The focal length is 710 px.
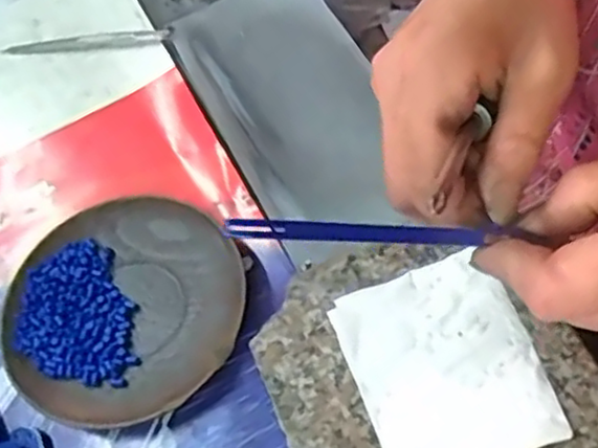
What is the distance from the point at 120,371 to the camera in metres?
0.352

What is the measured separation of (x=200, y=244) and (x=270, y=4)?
0.165 m

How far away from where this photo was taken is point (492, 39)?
22.7cm

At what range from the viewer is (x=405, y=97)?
9.19 inches

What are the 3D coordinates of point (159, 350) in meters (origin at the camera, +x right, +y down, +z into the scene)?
(-0.065, 0.061, 0.356)

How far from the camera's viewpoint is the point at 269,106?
40.8 centimetres

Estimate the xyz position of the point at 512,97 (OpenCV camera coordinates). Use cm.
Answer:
(7.4, -4.4, 23.7)

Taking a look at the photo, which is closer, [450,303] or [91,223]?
[450,303]

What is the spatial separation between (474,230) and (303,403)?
120mm

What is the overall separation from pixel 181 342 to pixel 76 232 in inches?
3.28

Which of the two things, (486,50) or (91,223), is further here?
(91,223)

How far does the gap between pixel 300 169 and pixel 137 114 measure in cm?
11.1

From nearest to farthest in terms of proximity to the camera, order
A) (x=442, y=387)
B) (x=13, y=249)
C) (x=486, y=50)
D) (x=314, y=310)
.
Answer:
1. (x=486, y=50)
2. (x=442, y=387)
3. (x=314, y=310)
4. (x=13, y=249)

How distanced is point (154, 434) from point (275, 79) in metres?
0.203

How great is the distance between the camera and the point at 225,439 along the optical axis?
1.095 ft

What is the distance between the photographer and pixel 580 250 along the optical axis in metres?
0.203

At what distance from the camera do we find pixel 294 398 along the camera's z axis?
0.312 metres

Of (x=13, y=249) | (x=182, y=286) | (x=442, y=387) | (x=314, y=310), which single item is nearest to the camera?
(x=442, y=387)

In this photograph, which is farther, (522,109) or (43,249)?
(43,249)

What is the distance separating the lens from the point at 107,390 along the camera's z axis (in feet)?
1.140

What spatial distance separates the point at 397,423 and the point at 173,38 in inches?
10.76

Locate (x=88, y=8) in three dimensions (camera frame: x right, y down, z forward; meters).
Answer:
(-0.130, -0.136, 0.475)

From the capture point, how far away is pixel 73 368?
355mm
